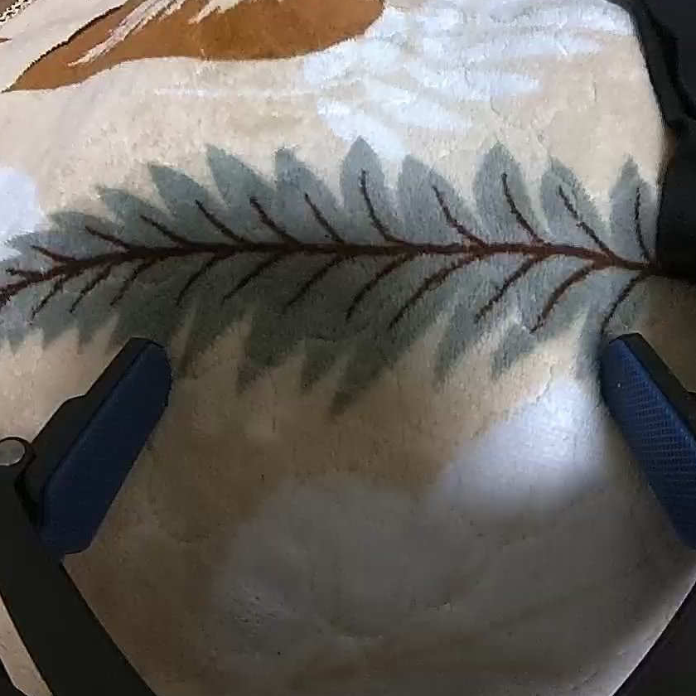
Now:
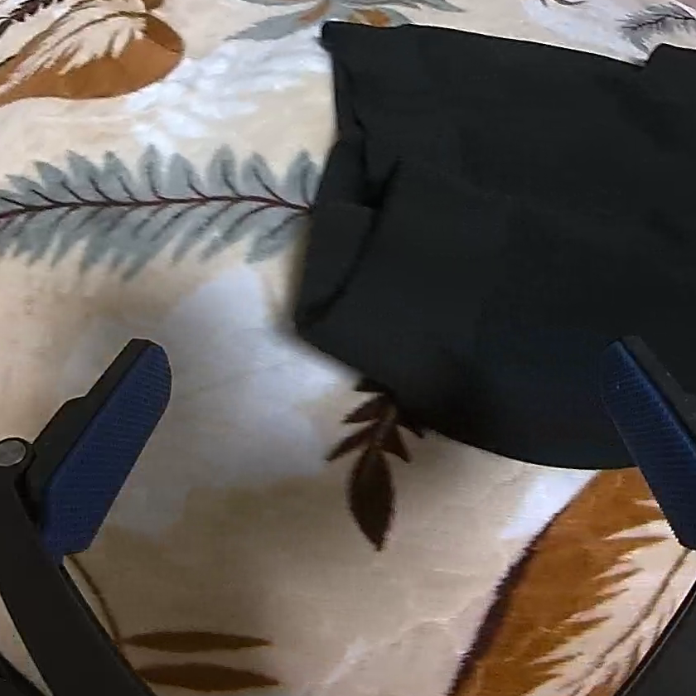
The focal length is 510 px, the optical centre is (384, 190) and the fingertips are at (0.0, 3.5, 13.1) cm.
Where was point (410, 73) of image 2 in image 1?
out of view
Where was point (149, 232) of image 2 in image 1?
[380, 310]
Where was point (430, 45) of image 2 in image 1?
out of view
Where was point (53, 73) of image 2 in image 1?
[179, 21]
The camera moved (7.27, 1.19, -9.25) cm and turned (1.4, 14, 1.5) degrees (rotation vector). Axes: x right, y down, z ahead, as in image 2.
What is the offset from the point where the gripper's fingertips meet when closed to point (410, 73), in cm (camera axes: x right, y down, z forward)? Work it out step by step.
Same point in image 1: out of view, so can't triangulate
Depth by eye ≈ 27.1 cm
Right of the camera ≈ 1.4 cm
Down from the camera ≈ -6.4 cm
Offset = (right, down, depth) − fingertips = (1.4, -6.4, 27.1) − (0.0, 3.5, 13.1) = (1.4, -9.9, 14.0) cm
If I closed now, would that point be between the fingertips? no
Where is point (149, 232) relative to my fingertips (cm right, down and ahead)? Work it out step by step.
Same point in image 1: (380, 310)
Lens distortion: too large to triangulate
Depth by eye ≈ 20.0 cm
Right of the camera ≈ -10.0 cm
Down from the camera ≈ 1.8 cm
Offset = (right, down, depth) − fingertips = (-10.0, 1.8, 20.0) − (0.0, 3.5, 13.1) = (-10.0, -1.7, 6.9) cm
If I closed now, would that point be between the fingertips? no
